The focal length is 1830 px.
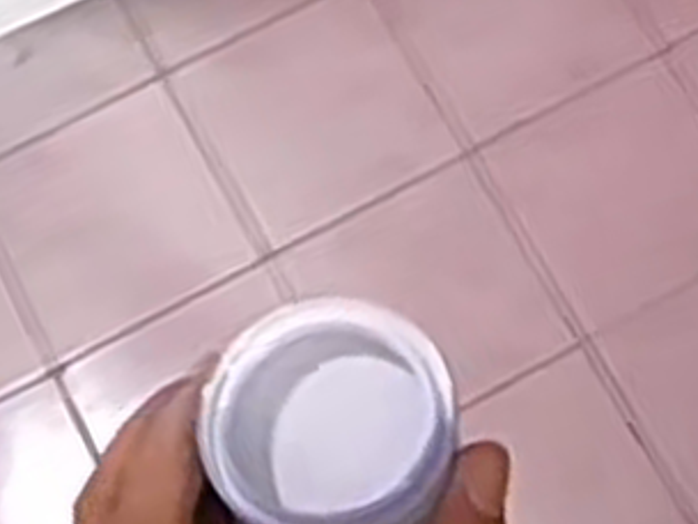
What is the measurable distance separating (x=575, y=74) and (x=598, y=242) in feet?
0.846

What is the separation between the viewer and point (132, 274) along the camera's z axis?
265.8 centimetres

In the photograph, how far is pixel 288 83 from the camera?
2684 mm

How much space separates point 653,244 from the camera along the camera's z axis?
2.520m

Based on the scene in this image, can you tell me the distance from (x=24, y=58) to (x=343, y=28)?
1.522 feet

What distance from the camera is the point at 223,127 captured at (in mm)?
2658

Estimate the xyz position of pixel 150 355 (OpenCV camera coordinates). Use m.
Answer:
(-0.283, 0.134, 2.658)

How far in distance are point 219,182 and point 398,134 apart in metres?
0.265

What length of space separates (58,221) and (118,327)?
17.5 centimetres

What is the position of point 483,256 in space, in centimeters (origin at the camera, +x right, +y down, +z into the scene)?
(18.8, -0.8, 255.7)

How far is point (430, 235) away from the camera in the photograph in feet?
8.447

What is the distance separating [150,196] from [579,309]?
639 mm

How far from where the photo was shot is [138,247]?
265.5 centimetres

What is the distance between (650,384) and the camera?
249.2 centimetres

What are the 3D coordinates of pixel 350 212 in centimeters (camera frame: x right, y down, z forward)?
(0.2, -6.9, 259.3)

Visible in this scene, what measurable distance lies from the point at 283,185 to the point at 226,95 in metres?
0.163

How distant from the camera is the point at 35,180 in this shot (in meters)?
2.695

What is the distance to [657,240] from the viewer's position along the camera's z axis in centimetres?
252.1
